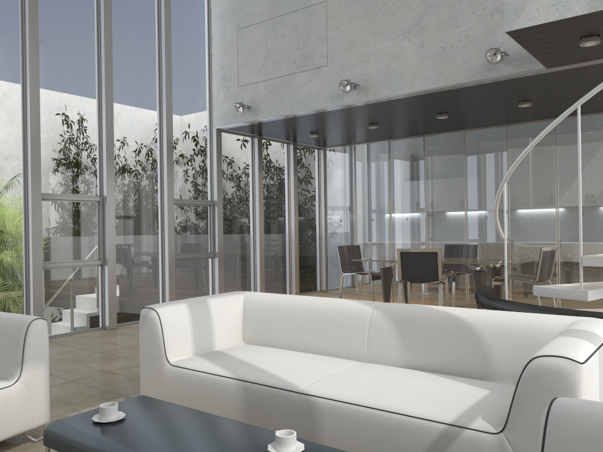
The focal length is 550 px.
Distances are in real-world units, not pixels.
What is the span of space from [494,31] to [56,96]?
15.8ft

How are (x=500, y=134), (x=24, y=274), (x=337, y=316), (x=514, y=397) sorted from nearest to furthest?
(x=514, y=397) < (x=337, y=316) < (x=24, y=274) < (x=500, y=134)

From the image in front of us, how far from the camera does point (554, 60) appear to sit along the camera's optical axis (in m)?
5.09

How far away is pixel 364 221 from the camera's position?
31.9 feet

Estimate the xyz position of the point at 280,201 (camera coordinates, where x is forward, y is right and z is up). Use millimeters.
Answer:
(9414, -361, 419)

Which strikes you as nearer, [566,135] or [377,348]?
[377,348]

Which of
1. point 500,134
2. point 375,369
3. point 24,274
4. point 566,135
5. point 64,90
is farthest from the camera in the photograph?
point 500,134

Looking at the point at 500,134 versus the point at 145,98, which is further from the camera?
the point at 500,134

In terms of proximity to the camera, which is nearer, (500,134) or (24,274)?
(24,274)

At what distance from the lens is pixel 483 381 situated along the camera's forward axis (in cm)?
282

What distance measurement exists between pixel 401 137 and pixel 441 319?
6608mm

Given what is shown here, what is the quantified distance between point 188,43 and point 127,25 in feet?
3.27

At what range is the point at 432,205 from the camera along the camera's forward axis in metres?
8.95

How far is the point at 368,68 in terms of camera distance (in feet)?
21.4

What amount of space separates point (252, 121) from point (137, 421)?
19.1ft

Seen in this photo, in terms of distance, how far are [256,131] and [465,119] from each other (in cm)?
308

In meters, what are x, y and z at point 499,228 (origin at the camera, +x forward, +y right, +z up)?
(4.26, 1.53, -0.02)

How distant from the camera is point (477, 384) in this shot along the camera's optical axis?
2747 mm

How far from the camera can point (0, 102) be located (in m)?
5.77

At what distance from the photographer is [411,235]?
30.2 feet

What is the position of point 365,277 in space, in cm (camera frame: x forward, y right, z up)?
(972, 113, -92)

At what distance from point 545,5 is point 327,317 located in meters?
2.87

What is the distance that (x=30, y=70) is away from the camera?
5910 millimetres
